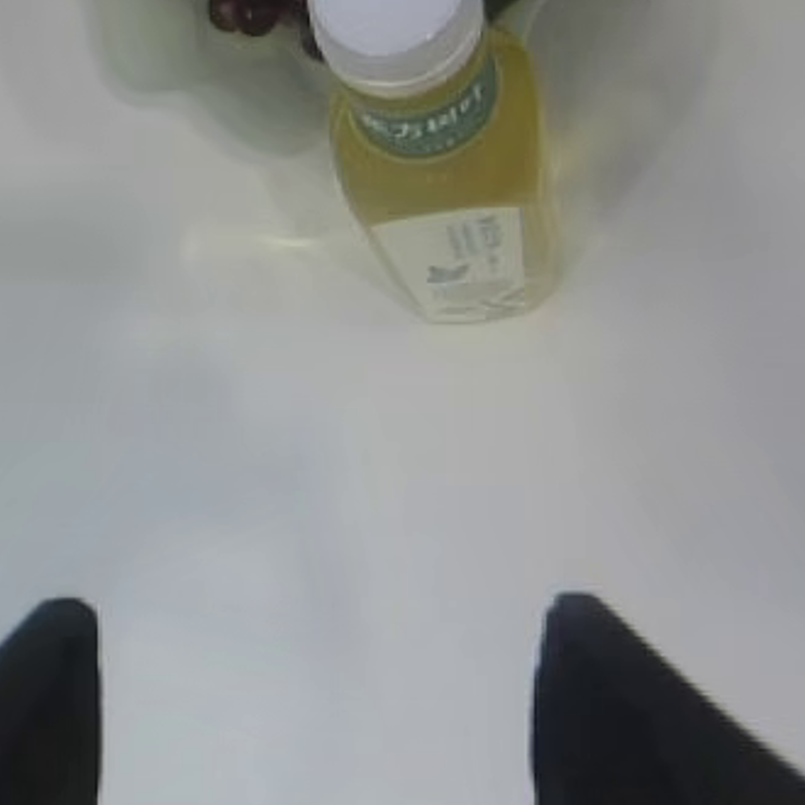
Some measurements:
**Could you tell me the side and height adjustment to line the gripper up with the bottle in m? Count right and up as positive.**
[0.033, 0.016]

